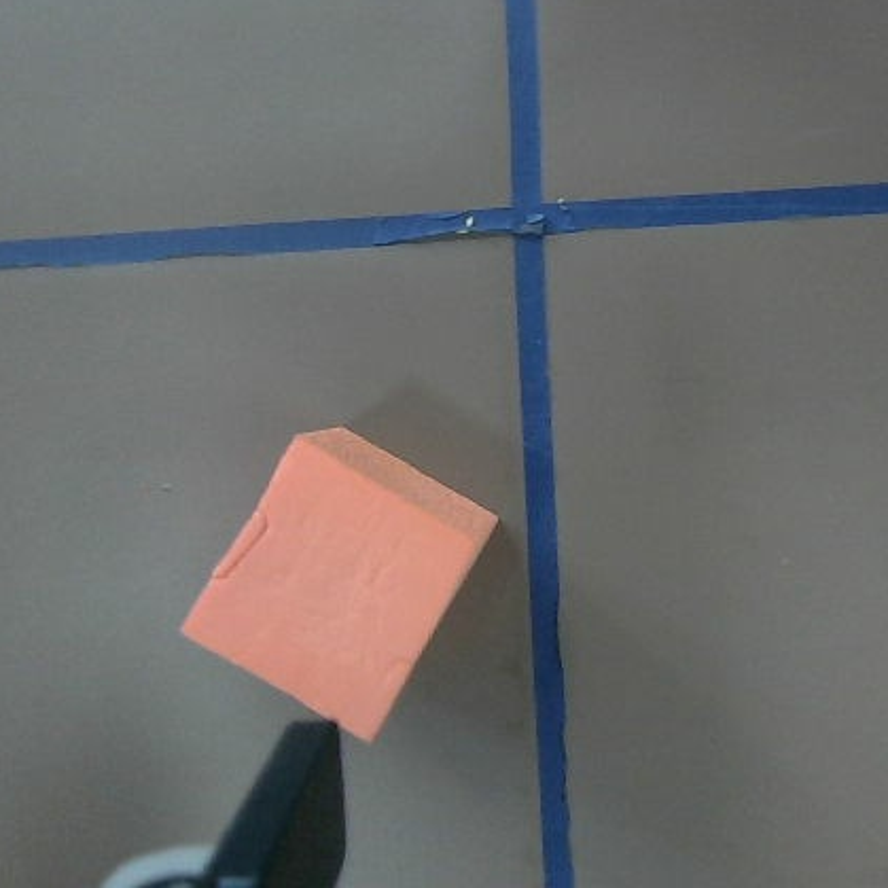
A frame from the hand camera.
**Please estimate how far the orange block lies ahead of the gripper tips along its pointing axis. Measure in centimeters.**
9.8

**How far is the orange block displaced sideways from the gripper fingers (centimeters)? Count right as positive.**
-7.4

